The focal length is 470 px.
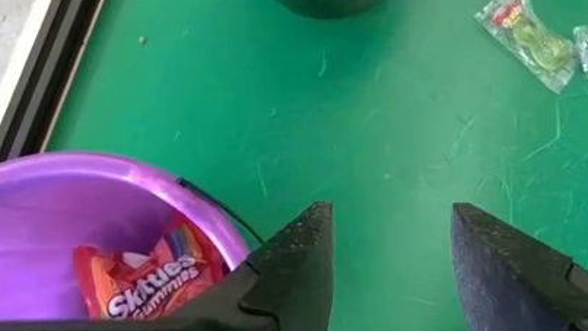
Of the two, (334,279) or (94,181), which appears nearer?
(94,181)

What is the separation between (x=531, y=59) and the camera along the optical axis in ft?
1.05

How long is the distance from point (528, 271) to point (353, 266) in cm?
26.3

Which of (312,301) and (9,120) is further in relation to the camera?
(9,120)

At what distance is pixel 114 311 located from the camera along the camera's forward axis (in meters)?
0.28

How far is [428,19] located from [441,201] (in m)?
0.13

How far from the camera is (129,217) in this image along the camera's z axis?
284 mm

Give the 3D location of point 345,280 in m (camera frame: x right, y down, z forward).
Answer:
(0.036, 0.079, 0.327)

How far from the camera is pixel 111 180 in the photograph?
20.6cm

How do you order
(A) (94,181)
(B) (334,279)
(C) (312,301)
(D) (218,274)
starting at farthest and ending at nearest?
(B) (334,279) > (D) (218,274) > (A) (94,181) > (C) (312,301)

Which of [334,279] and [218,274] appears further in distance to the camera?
[334,279]

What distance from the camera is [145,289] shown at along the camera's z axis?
295mm

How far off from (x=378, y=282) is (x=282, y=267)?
0.873ft

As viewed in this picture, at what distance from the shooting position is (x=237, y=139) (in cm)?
33.7

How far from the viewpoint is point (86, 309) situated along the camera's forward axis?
319 millimetres

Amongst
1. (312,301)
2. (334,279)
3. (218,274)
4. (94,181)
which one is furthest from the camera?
(334,279)

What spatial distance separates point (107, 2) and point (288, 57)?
13.5 centimetres

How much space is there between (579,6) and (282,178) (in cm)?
25.4

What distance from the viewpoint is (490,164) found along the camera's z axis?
32.3 centimetres

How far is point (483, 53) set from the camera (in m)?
0.33

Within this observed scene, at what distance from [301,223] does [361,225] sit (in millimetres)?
240

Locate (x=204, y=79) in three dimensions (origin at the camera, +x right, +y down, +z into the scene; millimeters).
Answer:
(-62, -61, 341)

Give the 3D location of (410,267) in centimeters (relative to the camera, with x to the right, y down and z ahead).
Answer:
(8.1, 7.1, 32.4)
